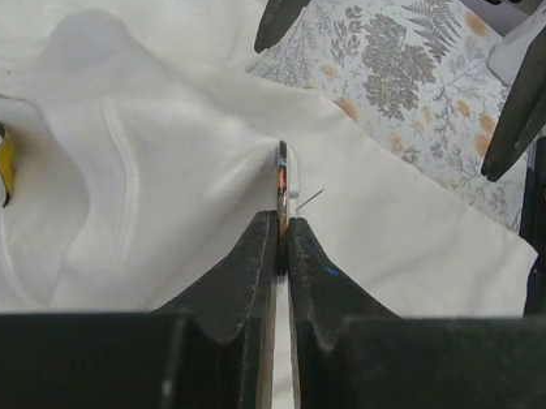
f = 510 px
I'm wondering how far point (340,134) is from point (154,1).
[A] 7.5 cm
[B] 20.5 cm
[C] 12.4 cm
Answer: B
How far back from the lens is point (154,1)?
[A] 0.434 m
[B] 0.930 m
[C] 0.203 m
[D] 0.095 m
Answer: A
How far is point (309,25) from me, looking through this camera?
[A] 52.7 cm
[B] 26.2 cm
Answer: A
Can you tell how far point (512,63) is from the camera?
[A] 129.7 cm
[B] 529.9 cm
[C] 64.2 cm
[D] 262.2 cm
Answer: C
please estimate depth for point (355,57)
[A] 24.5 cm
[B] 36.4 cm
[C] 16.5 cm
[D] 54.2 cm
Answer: D
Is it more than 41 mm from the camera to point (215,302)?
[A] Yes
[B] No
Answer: A
